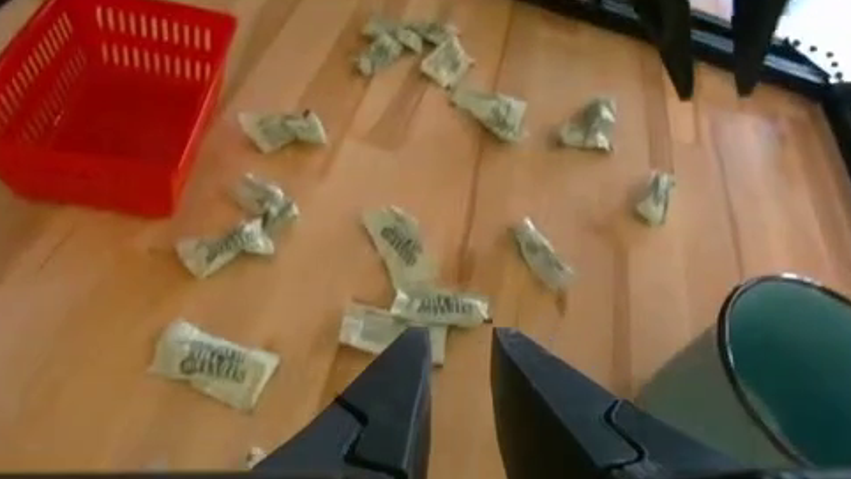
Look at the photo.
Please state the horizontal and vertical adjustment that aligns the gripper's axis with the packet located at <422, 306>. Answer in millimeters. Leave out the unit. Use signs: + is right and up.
[-8, -88]
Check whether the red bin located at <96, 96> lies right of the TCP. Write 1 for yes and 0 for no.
0
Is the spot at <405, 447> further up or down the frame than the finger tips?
down
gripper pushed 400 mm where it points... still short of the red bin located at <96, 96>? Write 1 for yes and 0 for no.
0
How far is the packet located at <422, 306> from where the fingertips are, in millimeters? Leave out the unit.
229
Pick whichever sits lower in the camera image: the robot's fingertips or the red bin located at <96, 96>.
the robot's fingertips
